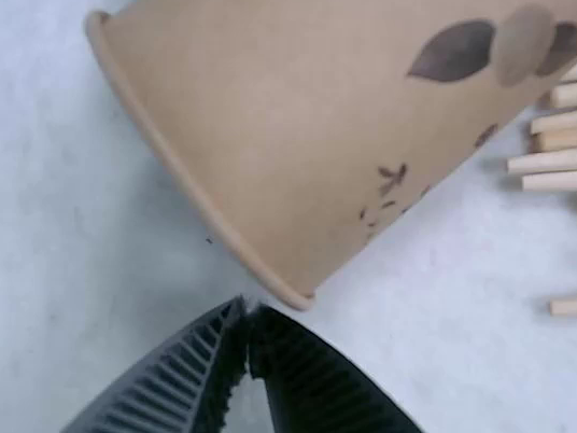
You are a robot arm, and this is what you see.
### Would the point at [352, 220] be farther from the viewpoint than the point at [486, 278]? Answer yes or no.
no

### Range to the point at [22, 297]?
14.5 centimetres

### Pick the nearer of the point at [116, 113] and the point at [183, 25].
the point at [183, 25]

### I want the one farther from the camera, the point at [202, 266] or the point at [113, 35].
the point at [202, 266]

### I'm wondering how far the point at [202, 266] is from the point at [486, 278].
7.3 centimetres

